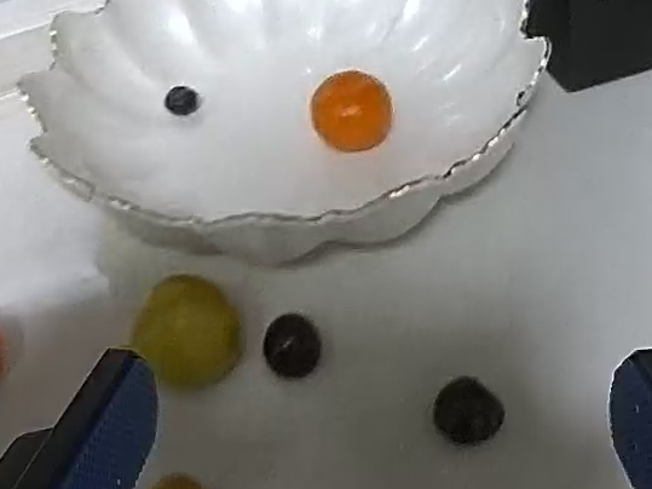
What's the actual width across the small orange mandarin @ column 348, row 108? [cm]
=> Something like 4.4 centimetres.
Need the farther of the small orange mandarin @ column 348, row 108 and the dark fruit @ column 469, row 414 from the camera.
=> The small orange mandarin is deeper.
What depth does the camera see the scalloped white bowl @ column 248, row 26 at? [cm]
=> 49.3 centimetres.
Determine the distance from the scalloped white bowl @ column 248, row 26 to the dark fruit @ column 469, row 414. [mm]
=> Around 311 millimetres, point to point.
